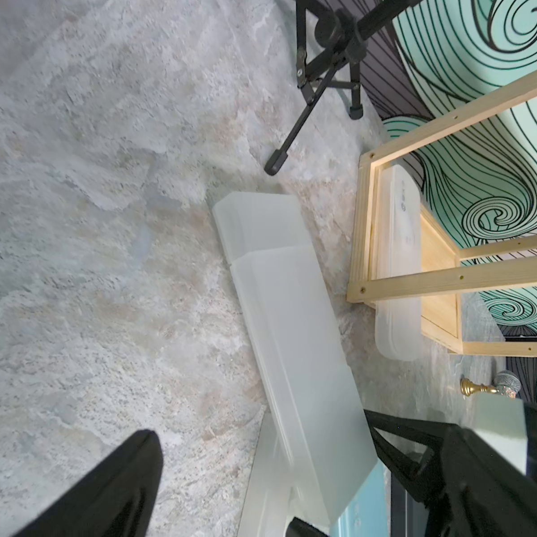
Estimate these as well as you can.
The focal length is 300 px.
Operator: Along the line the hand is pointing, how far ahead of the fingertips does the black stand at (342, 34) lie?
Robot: 24.3 cm
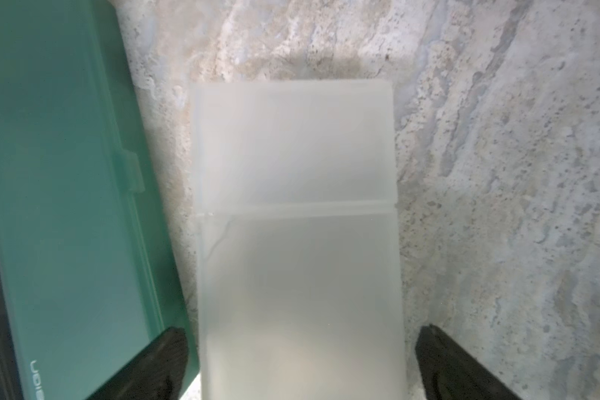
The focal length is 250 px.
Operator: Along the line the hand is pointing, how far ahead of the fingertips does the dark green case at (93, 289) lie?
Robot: 1.7 cm
